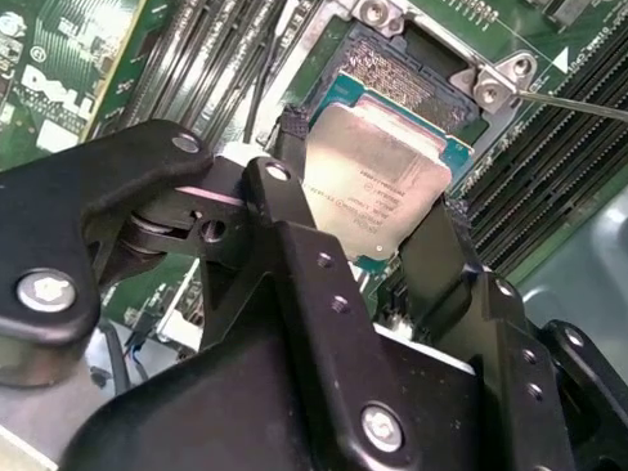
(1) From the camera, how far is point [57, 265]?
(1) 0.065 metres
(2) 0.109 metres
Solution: (1) 0.065 metres
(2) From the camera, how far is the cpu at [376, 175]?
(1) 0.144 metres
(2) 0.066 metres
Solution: (1) 0.144 metres
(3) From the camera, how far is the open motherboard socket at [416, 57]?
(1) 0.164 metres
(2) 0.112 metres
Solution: (1) 0.164 metres
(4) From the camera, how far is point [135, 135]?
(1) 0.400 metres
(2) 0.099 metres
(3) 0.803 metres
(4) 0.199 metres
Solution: (2) 0.099 metres
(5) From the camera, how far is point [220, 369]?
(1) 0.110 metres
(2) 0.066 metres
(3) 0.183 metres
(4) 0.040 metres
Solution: (2) 0.066 metres
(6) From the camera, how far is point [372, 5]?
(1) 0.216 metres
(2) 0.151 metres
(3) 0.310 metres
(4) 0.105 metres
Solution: (2) 0.151 metres
